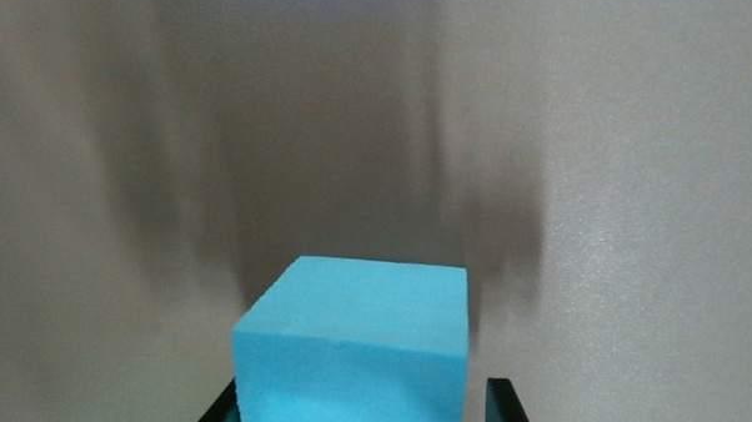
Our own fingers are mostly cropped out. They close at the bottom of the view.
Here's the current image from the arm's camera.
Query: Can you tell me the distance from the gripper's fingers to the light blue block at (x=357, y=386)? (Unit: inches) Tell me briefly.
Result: The gap is 2 inches.
